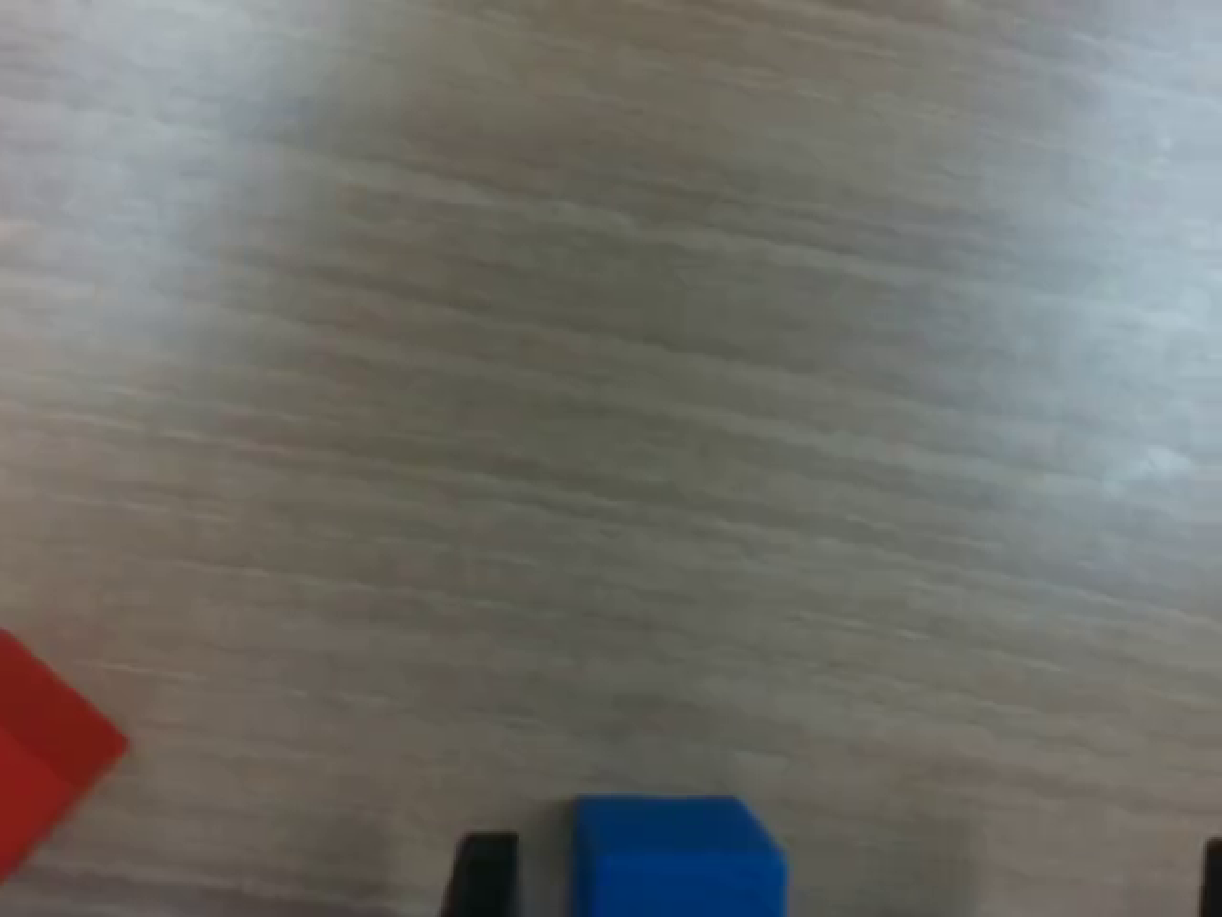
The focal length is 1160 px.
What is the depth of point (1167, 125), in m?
0.180
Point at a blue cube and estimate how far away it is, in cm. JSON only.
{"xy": [680, 875], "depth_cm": 14.8}
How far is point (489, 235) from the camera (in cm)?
17.0
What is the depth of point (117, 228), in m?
0.165
